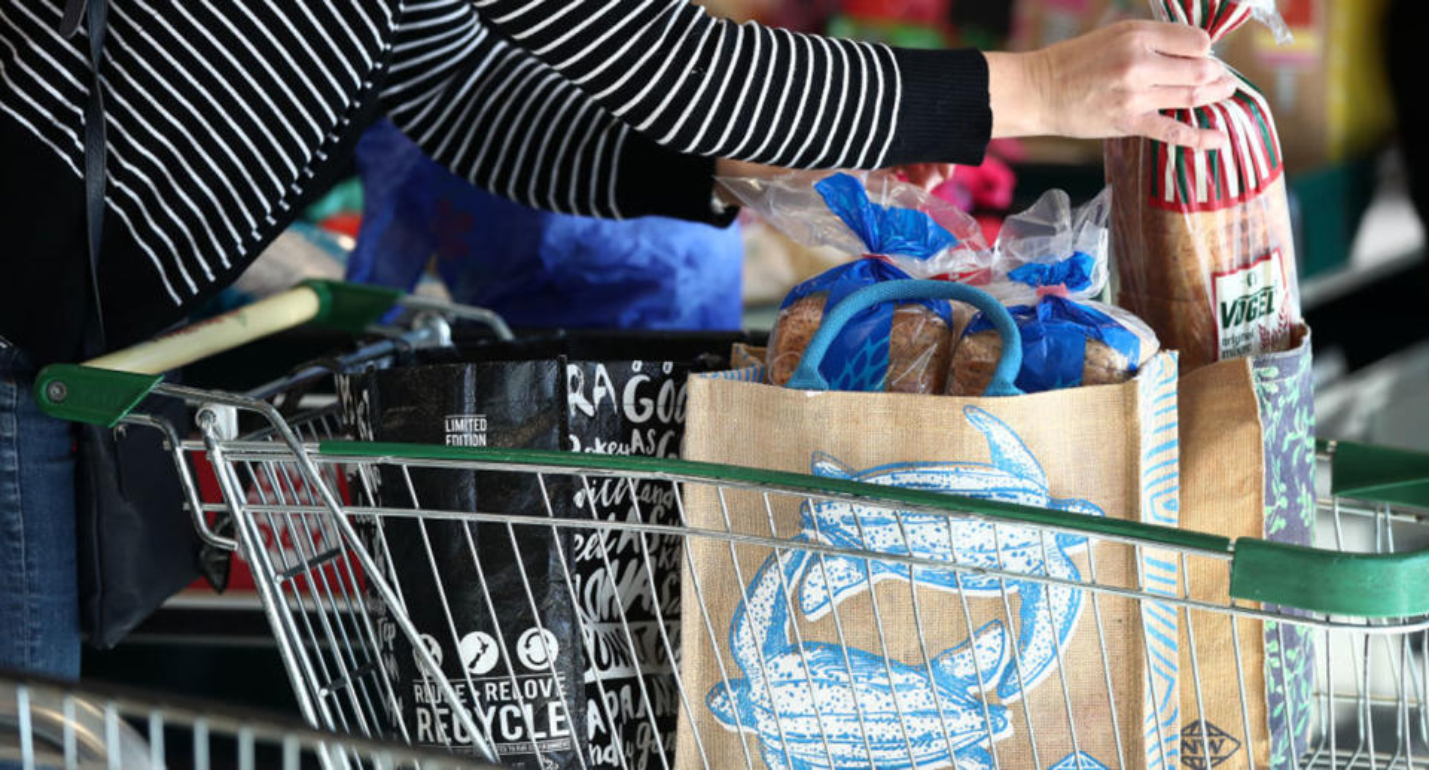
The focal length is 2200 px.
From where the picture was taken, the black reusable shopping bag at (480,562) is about 1.7m away.
